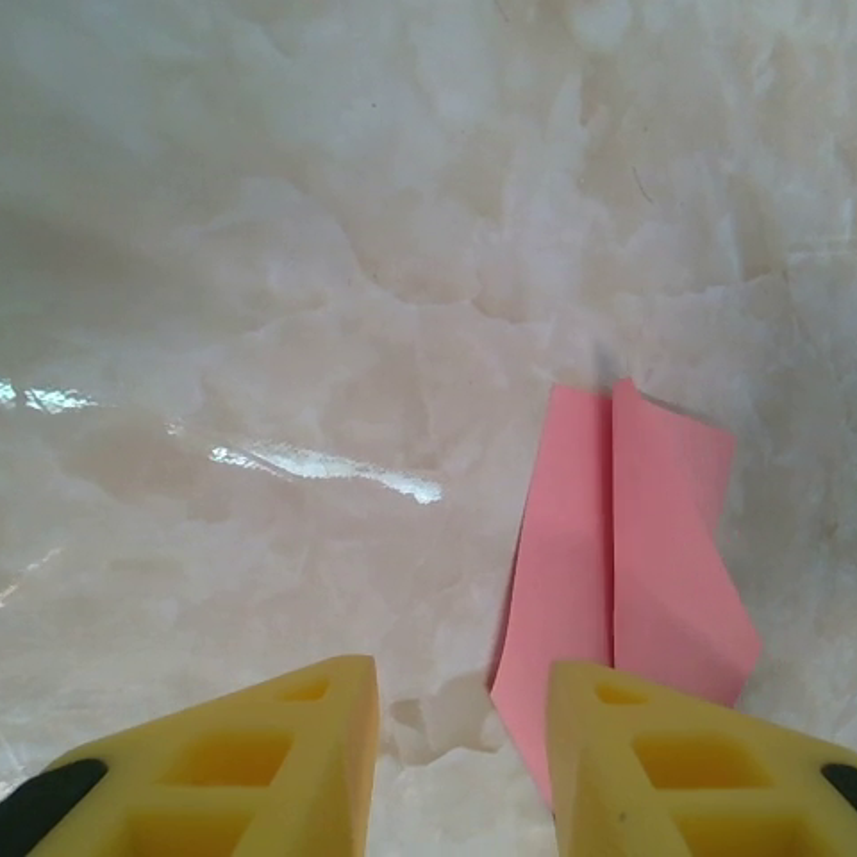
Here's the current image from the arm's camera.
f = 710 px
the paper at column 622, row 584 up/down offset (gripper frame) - 3.1 inches down
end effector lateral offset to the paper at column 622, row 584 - 2.1 inches to the right
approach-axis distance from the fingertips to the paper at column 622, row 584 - 4.9 inches
